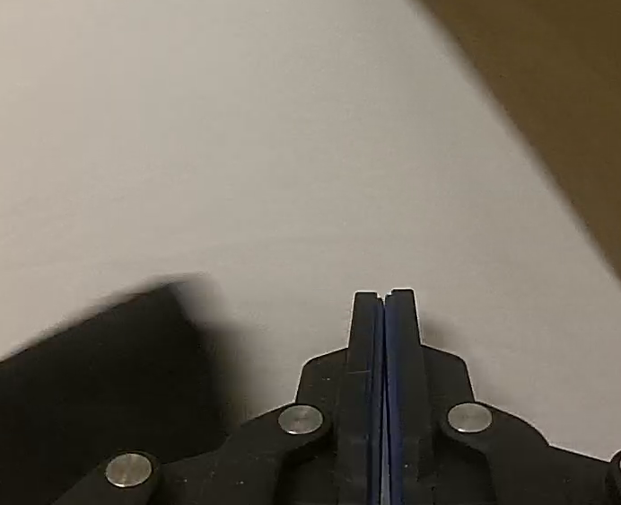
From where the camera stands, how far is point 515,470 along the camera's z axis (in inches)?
2.76

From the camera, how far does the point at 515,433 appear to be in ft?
0.254

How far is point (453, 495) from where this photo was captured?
7.3 cm

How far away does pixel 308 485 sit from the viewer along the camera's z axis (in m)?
0.077

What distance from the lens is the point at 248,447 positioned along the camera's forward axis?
80mm

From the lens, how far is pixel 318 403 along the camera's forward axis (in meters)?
0.095

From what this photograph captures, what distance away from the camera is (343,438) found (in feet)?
0.278

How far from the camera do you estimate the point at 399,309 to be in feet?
0.383
